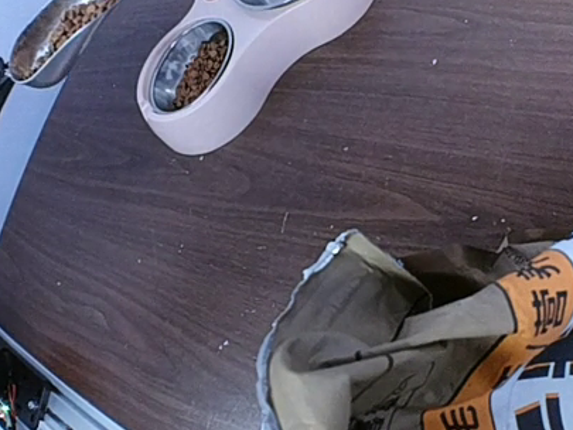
The range from the camera to point column 183, row 243 is 46.9cm.
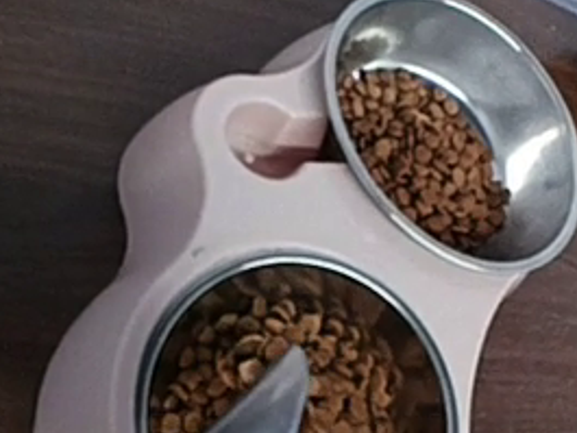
The range from the camera to point column 68, row 114 is 29.8cm.
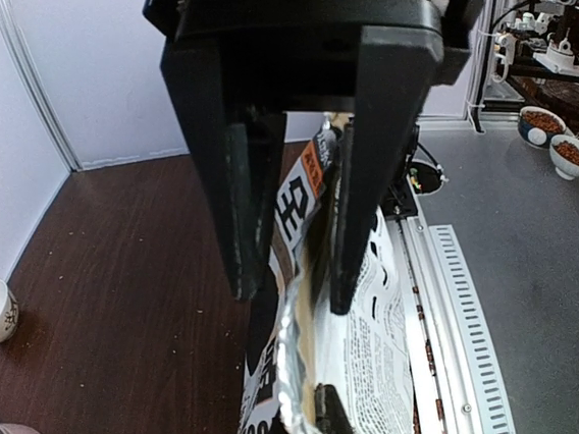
The range from the camera to point column 502, row 133 is 65.3cm.
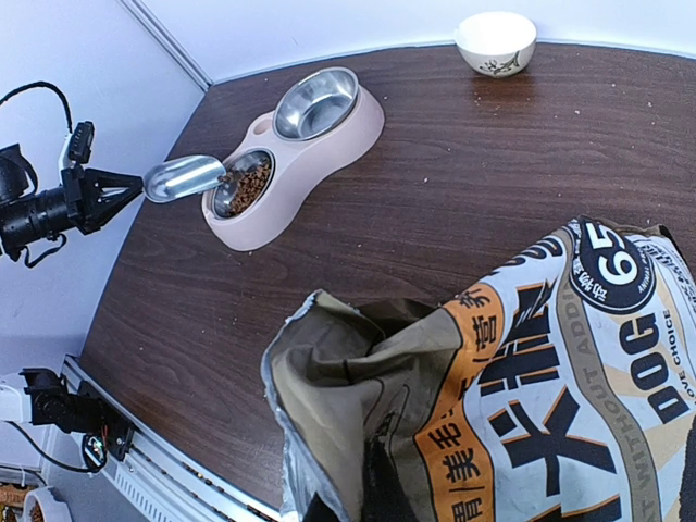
The range from the camera to point column 500, row 124 is 42.5cm.
